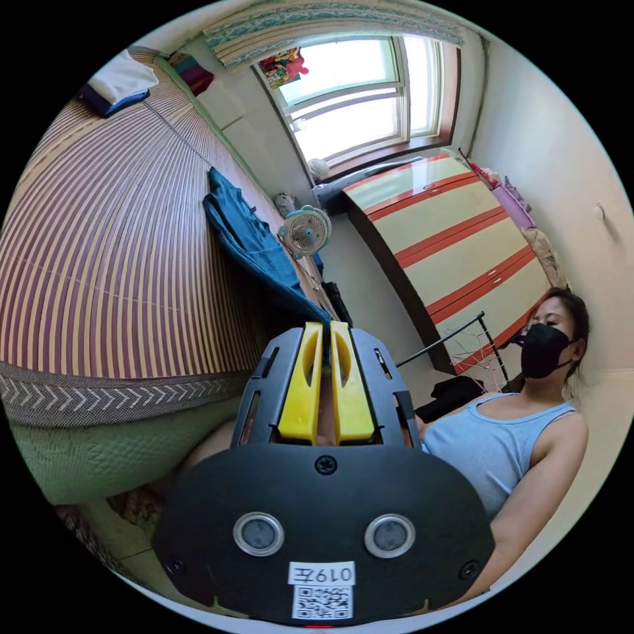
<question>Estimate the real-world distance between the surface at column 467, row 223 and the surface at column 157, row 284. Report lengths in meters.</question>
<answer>2.08 m</answer>
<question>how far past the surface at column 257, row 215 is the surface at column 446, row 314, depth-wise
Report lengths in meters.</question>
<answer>0.48 m</answer>
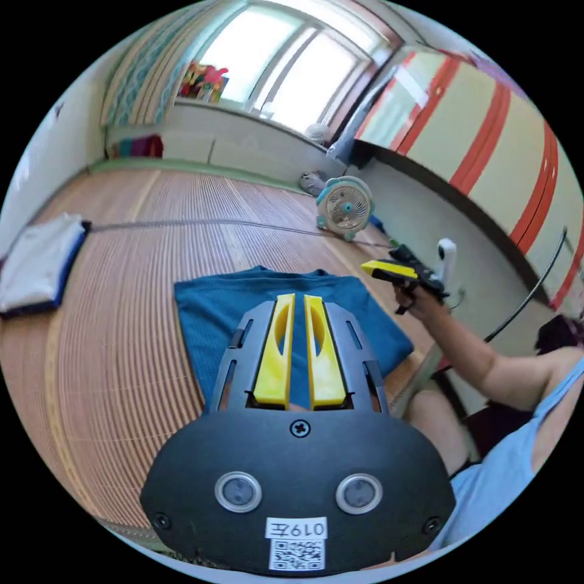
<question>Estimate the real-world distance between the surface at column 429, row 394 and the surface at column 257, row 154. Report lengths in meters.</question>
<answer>1.95 m</answer>
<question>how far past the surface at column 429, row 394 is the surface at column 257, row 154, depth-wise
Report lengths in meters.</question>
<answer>0.83 m</answer>
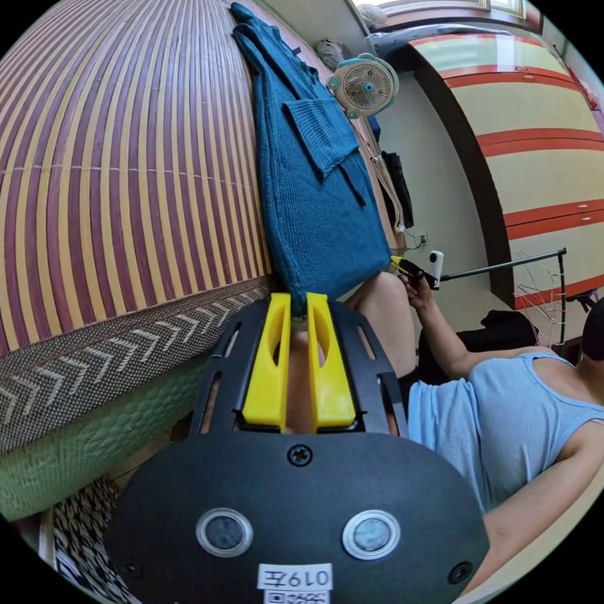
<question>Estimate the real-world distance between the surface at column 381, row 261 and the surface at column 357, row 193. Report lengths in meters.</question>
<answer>0.20 m</answer>
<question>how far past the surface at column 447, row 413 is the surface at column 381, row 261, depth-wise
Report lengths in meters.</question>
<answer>0.20 m</answer>
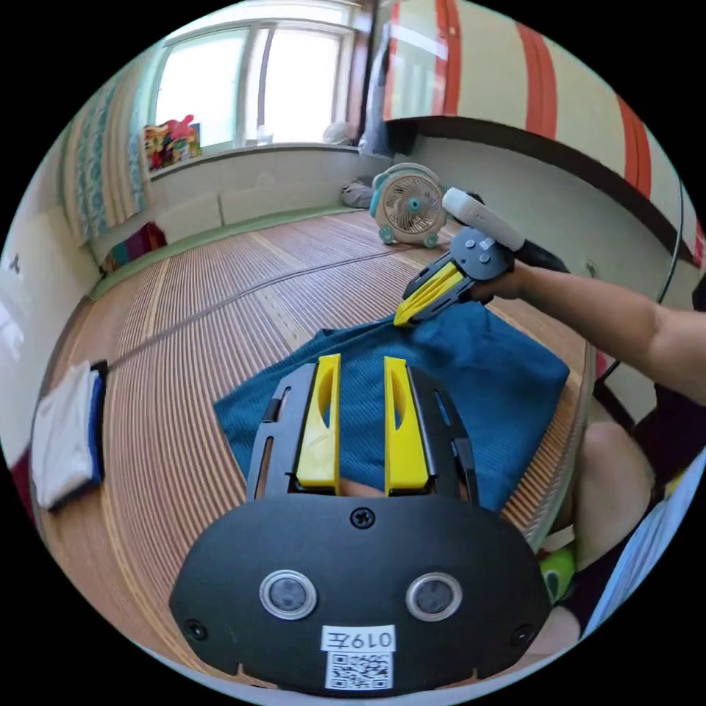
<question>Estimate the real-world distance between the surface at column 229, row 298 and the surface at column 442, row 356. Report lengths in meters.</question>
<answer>0.51 m</answer>
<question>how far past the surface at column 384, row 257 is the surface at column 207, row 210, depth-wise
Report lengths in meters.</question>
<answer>0.26 m</answer>
